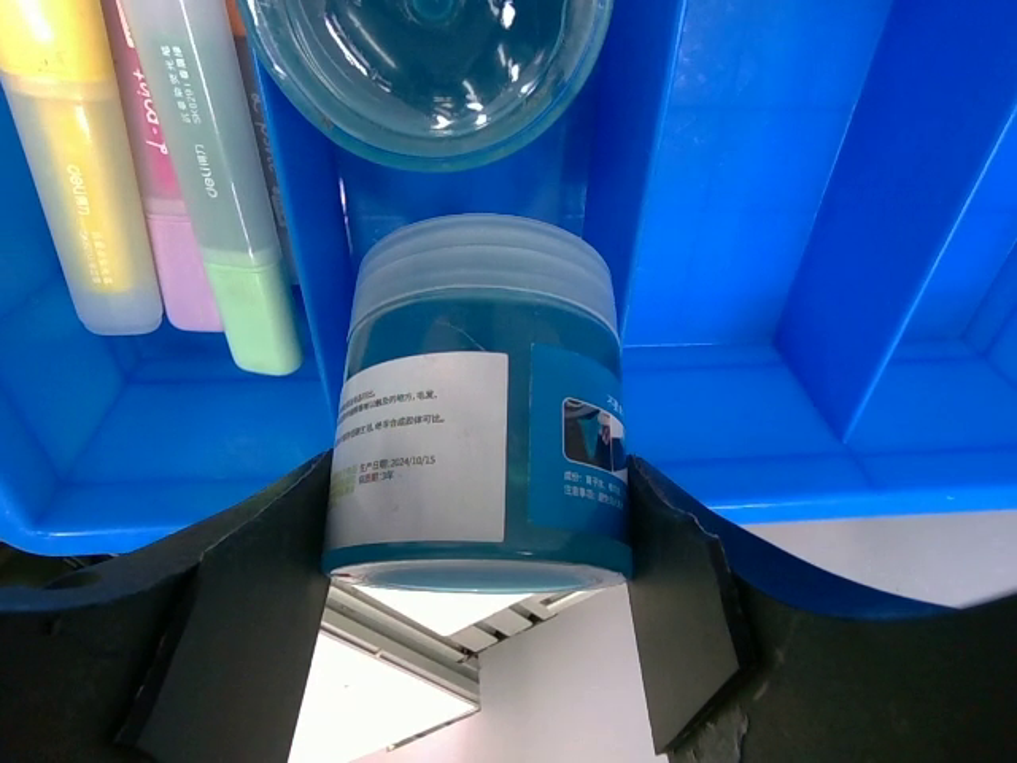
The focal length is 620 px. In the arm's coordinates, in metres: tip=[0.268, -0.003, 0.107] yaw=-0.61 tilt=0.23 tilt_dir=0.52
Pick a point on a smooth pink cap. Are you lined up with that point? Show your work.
Smooth pink cap: at (188, 301)
Going straight down, the gripper lands at: (482, 460)
Offset right in the image ≈ -0.087 m
Offset up in the image ≈ 0.008 m
Image right, in the arm's axes = (cos(yaw), sin(yaw)) = (cos(-0.61), sin(-0.61)) = (0.820, -0.573)
Image up, in the arm's axes = (-sin(yaw), cos(yaw)) = (0.573, 0.820)
Move = offset right × image right + offset up × image up = -0.087 × (0.820, -0.573) + 0.008 × (0.573, 0.820) = (-0.067, 0.056) m
New position = tip + move = (0.268, -0.003) + (-0.067, 0.056) = (0.201, 0.053) m
Distance to move = √((-0.067)² + 0.056²) = 0.087 m
Lined up (within 0.02 m)? 0.087 ≥ 0.02, so no
